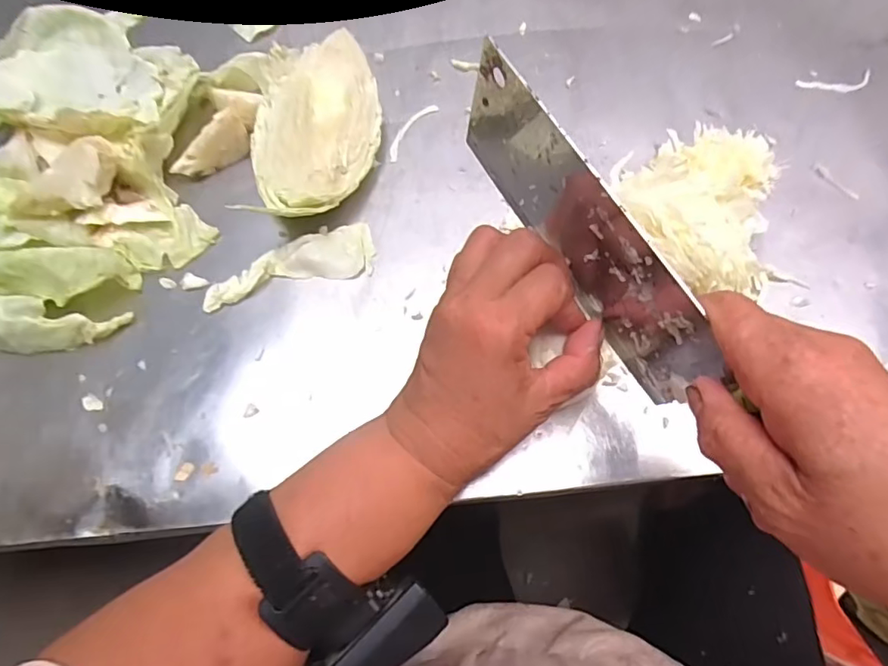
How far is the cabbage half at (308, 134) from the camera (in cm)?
37.9
